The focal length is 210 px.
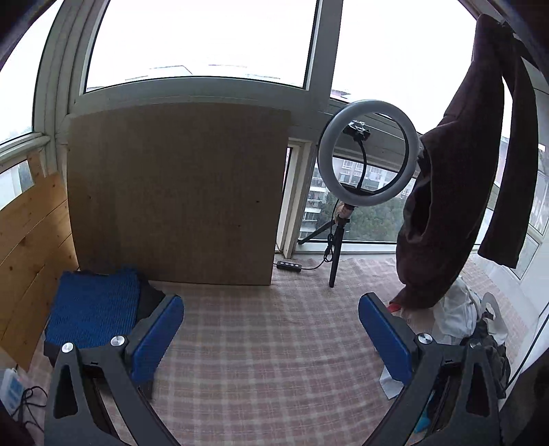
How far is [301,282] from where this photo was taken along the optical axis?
542 mm

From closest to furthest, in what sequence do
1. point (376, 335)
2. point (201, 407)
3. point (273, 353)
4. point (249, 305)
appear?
point (376, 335) < point (201, 407) < point (273, 353) < point (249, 305)

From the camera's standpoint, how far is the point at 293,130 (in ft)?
1.412

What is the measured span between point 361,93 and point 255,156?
1.169 feet

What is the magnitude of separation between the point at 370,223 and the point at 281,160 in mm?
459

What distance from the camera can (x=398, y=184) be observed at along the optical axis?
17.04 inches

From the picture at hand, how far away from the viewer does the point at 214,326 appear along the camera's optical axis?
1.274ft

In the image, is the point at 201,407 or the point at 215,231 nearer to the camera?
the point at 201,407

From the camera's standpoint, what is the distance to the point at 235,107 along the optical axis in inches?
14.19

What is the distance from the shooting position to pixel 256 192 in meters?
0.432

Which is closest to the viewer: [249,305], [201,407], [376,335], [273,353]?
[376,335]

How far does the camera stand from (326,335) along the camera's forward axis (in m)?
0.404

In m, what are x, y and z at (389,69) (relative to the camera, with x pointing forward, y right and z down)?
(0.404, 0.348, -0.471)

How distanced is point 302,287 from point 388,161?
41.0 centimetres

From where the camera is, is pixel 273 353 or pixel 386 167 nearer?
pixel 273 353

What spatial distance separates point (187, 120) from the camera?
0.353m

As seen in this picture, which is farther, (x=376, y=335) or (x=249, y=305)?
(x=249, y=305)

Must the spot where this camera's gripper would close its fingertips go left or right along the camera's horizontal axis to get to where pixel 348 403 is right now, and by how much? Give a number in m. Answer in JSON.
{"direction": "right", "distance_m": 0.142}

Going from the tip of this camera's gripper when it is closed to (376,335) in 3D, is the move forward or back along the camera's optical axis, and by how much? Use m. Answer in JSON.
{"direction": "back", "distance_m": 0.044}

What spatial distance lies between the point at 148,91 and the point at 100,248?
15.34 inches

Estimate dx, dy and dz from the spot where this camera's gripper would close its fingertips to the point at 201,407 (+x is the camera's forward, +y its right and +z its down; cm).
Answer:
(10.6, -10.9, 24.6)

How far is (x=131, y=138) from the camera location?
33.9 centimetres

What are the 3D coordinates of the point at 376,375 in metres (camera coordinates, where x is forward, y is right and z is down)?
(0.316, 0.216, 0.292)

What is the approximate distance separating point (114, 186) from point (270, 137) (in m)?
0.356

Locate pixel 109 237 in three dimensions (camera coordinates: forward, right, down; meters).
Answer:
(0.403, -0.387, 0.014)

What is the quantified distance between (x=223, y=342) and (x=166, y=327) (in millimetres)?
322

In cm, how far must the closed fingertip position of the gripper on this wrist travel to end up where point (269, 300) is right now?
36.5
